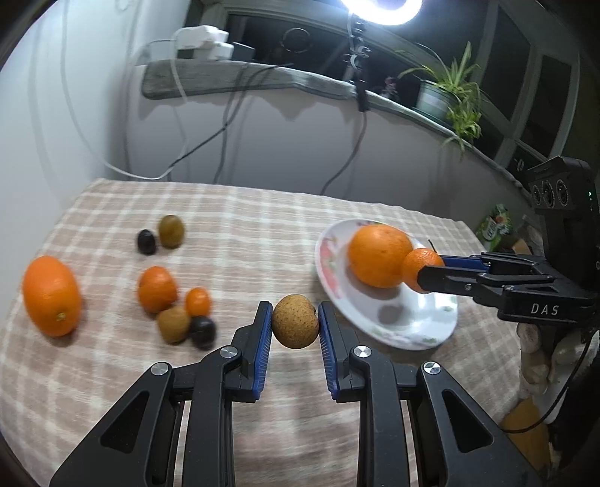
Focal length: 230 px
In this image, the depth of the brown fruit at (294, 322) is roughly 11 cm.
The surface at (140, 336) sits 15 cm from the camera.
Seen from the camera, of the surface at (491, 265) and the surface at (152, 171) the further one is the surface at (152, 171).
Relative to the camera, the surface at (442, 194) sits at a depth of 61 cm.
When the surface at (305, 146) and the surface at (201, 316) are compared by camera distance, the farther is the surface at (305, 146).
In camera coordinates, the surface at (393, 343) has a depth of 16 cm.
The segment joining the brown fruit at (294, 322) and the surface at (140, 336) has a length of 14 cm.
